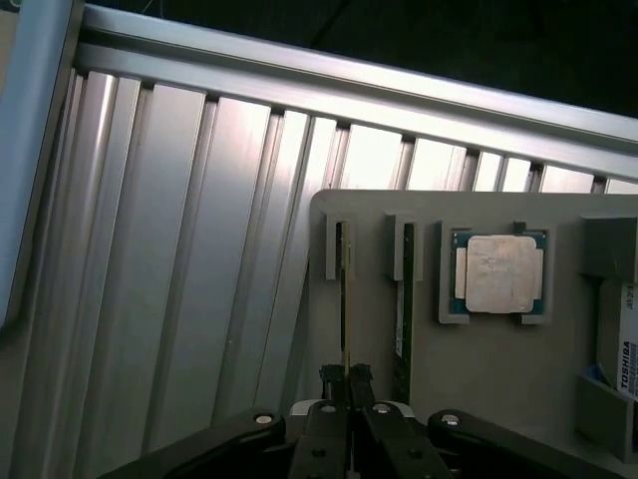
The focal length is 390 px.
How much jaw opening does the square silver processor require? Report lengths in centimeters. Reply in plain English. That'd be about 4.8 cm.
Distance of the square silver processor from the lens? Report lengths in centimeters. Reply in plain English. The depth is 21.6 cm.
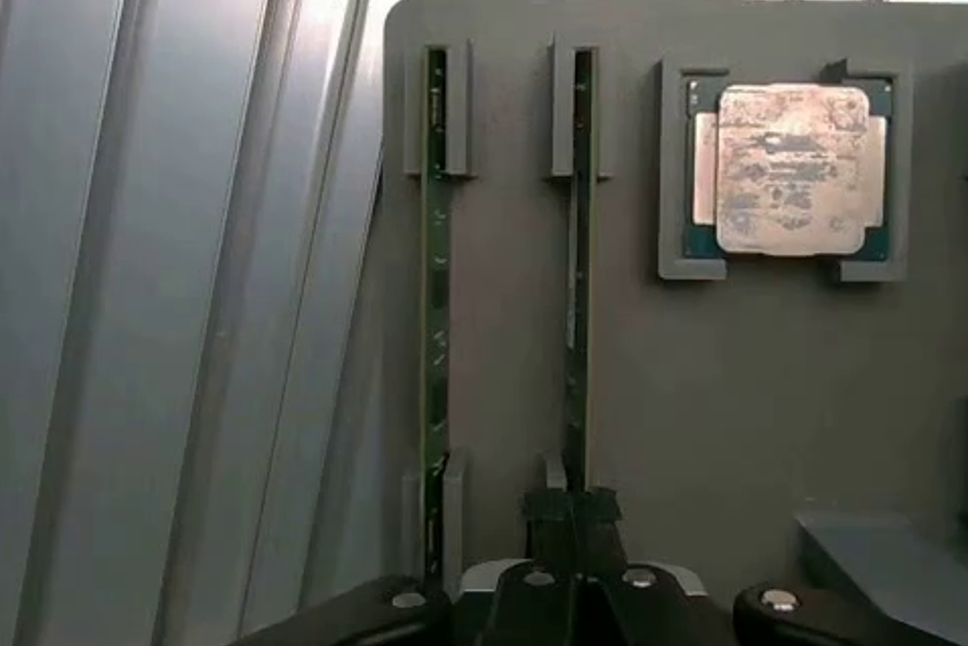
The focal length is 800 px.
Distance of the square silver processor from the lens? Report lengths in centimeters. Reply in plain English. The depth is 20.1 cm.
